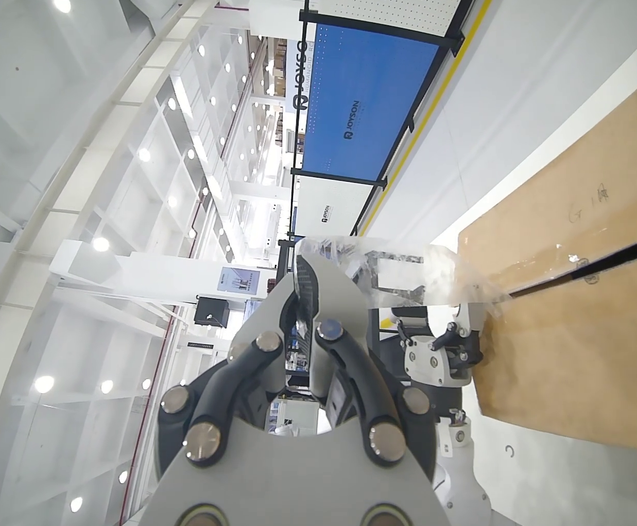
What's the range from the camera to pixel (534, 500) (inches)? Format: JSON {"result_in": 14}
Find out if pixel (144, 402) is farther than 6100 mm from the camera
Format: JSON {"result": false}
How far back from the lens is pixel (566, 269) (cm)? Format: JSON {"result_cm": 20}
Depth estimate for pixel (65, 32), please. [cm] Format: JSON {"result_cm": 225}
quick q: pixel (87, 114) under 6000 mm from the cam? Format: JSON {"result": true}
